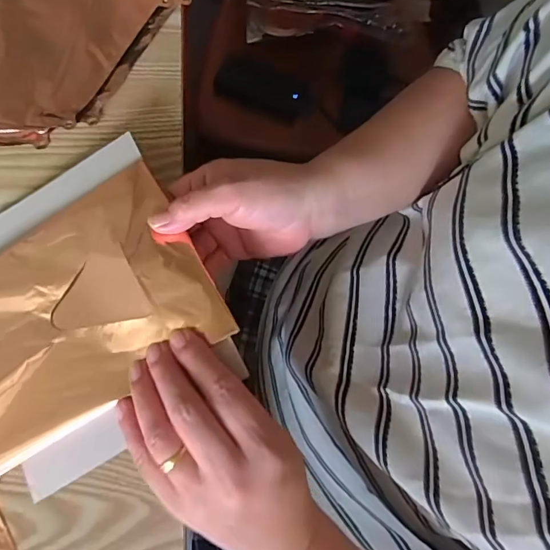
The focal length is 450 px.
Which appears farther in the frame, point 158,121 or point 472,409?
point 158,121

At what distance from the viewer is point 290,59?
730mm

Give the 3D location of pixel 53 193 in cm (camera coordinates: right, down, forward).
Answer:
(-16.5, -6.1, 30.8)

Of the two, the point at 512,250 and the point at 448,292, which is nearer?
the point at 512,250

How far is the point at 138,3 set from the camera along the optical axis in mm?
368

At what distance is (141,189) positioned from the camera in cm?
29.0

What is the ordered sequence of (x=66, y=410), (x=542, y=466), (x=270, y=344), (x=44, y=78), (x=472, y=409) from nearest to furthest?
(x=542, y=466)
(x=472, y=409)
(x=66, y=410)
(x=44, y=78)
(x=270, y=344)

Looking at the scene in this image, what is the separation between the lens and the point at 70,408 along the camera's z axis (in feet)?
0.93

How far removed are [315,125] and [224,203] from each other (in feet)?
1.73

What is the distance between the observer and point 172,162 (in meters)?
0.35

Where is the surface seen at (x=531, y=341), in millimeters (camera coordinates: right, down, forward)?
(117, 28, 230)

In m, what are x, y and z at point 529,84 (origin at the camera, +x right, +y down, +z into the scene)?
(0.146, -0.113, 0.263)

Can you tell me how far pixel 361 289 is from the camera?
1.221 ft

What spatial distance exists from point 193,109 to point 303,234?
1.599 ft

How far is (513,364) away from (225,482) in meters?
0.15

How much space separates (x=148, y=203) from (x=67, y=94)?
149 mm

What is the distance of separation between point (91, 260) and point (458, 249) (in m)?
0.23

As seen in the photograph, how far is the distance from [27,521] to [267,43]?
0.72 m

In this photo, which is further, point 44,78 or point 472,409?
point 44,78

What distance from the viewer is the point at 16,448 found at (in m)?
0.28

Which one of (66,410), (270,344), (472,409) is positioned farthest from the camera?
(270,344)

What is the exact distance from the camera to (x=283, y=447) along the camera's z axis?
0.838 ft

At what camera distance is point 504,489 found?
9.32 inches
